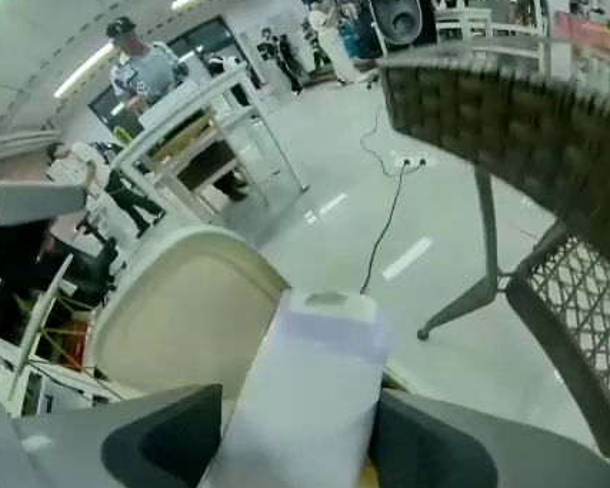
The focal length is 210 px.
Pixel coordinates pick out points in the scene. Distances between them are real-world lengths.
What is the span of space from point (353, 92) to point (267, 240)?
2.603 m

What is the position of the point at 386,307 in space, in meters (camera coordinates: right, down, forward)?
(0.283, 0.212, 0.692)

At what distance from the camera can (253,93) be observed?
0.969 m

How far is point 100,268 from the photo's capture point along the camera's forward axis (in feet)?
3.762

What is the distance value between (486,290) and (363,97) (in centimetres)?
270.3

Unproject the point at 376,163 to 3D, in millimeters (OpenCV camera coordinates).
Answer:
(429, -497, 1271)

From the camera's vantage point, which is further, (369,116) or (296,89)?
(296,89)

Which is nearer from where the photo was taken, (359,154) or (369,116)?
(359,154)

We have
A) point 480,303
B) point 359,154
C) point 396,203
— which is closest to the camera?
point 480,303

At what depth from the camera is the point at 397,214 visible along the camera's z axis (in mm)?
942

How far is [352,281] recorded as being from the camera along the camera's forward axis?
0.815 metres

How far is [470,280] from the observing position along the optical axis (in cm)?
62.4

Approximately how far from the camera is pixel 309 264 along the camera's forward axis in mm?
964

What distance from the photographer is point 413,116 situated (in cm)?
15.6

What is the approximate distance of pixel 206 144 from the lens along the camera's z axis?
3.477 feet

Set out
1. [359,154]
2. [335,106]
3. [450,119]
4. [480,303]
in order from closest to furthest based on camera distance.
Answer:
1. [450,119]
2. [480,303]
3. [359,154]
4. [335,106]

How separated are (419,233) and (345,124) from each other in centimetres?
149.5

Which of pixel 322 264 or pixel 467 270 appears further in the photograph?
pixel 322 264

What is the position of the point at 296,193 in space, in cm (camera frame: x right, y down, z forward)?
(-5.5, -33.2, 141.0)

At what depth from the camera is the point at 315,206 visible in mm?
1235

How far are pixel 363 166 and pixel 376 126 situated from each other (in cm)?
61.1

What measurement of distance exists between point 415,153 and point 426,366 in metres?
1.161

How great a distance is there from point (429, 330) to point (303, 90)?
5014 mm
